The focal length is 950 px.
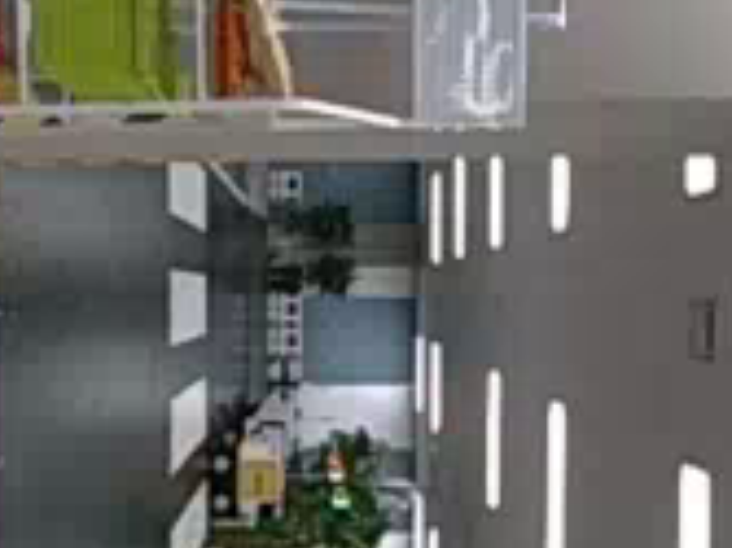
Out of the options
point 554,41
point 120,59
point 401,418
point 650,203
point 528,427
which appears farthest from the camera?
point 401,418

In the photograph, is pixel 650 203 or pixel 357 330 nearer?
pixel 650 203

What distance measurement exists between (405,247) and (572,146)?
8716 millimetres

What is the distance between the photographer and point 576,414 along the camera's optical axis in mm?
6251

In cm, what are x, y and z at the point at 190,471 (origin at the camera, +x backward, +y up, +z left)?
(-761.2, -161.9, 144.6)

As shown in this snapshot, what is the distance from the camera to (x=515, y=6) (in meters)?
1.706

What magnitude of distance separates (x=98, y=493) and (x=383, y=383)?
6.902m

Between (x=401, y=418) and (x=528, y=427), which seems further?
(x=401, y=418)

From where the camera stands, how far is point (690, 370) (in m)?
4.362

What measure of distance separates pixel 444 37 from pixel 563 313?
5.128 m

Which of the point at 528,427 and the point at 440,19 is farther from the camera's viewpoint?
the point at 528,427

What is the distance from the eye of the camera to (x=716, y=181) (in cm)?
410.6

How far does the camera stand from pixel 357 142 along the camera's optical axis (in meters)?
2.582

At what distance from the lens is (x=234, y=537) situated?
28.855ft

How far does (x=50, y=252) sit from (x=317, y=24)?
2185 millimetres

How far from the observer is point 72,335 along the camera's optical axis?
4171 millimetres

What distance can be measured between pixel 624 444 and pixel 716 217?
166.7 centimetres

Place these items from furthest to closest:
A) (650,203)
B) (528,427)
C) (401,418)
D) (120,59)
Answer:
(401,418) > (528,427) > (650,203) > (120,59)

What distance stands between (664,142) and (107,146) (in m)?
1.519

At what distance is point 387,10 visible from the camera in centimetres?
211.4

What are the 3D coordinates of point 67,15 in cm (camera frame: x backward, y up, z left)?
(-144.5, 39.9, 46.2)

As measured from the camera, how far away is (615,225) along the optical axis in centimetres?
547.8

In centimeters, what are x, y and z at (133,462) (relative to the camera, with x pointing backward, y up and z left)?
(-543.7, -111.1, 137.3)
